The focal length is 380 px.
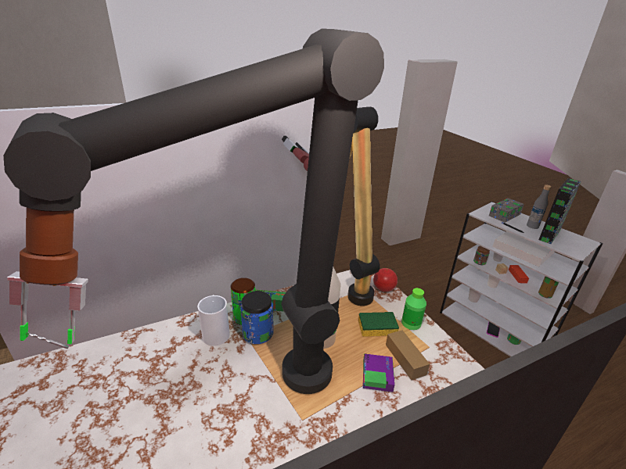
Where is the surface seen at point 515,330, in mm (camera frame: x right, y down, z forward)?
(1148, 544, 2165)

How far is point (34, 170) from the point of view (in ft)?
1.571

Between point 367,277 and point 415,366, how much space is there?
294 millimetres

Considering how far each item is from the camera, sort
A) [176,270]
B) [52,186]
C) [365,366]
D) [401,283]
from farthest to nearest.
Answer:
1. [401,283]
2. [176,270]
3. [365,366]
4. [52,186]

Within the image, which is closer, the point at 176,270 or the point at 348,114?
the point at 348,114

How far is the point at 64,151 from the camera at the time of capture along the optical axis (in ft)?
1.589

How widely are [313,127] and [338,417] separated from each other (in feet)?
2.028

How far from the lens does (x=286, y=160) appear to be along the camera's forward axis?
4.540ft

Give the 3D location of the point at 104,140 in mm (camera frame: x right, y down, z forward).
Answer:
(-276, -125, 505)

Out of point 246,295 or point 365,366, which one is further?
point 246,295

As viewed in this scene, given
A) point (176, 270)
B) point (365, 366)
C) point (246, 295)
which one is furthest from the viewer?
point (176, 270)

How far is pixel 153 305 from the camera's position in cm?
142.1

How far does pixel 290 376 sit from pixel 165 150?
0.773 meters

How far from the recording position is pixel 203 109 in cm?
52.7

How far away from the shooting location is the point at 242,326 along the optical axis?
0.994 meters

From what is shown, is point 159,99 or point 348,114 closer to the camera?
point 159,99

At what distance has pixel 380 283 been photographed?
1.186 m

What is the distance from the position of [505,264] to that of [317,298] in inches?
68.70

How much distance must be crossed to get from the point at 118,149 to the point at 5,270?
92.7cm

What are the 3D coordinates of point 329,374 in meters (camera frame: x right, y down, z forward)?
(0.039, 0.327, 0.893)

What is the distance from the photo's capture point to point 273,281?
1630 mm

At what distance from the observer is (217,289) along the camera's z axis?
4.982ft

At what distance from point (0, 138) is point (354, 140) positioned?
0.914 metres
